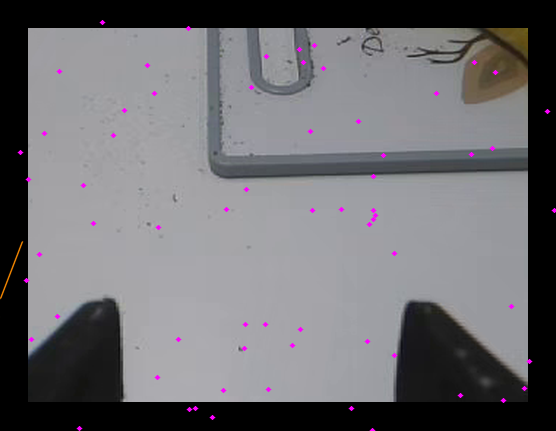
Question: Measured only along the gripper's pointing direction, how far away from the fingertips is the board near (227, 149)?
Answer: About 29.7 cm along the axis.

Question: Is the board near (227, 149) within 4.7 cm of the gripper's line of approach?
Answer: nope

